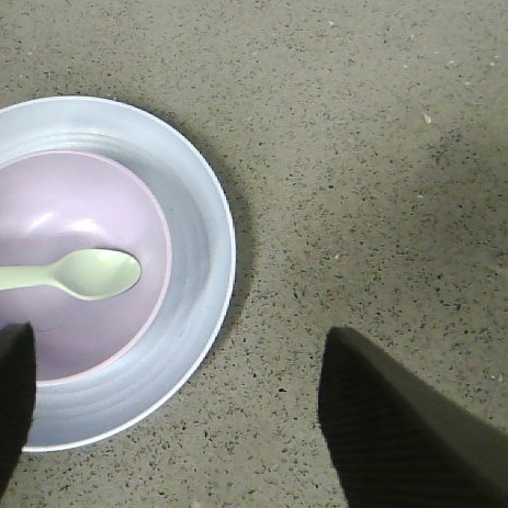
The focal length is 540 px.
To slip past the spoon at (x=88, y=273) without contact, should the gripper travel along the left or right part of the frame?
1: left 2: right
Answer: 2
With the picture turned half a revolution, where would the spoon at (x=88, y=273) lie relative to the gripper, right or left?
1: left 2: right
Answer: 2
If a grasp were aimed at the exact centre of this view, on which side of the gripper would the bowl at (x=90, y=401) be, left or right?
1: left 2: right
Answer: 1
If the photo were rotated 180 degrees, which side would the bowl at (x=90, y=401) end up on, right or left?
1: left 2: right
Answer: 2
